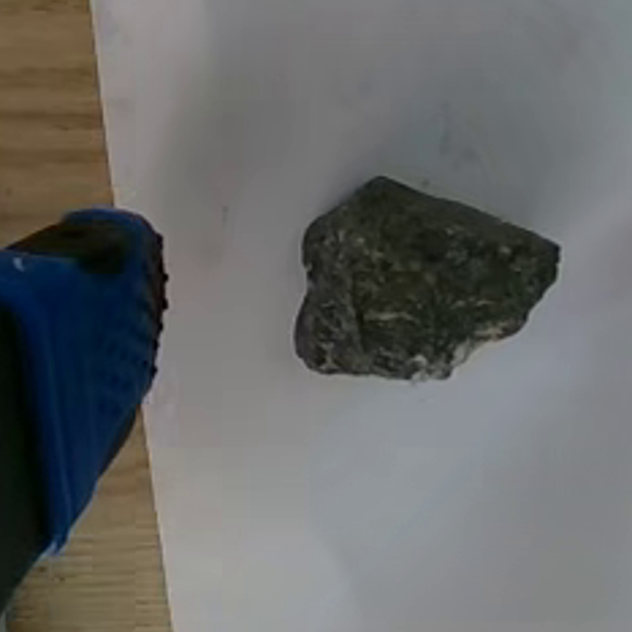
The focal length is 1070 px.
<question>how wide the dark mineral is? Answer in a sentence.</question>
<answer>The span of the dark mineral from edge to edge is 24mm.</answer>
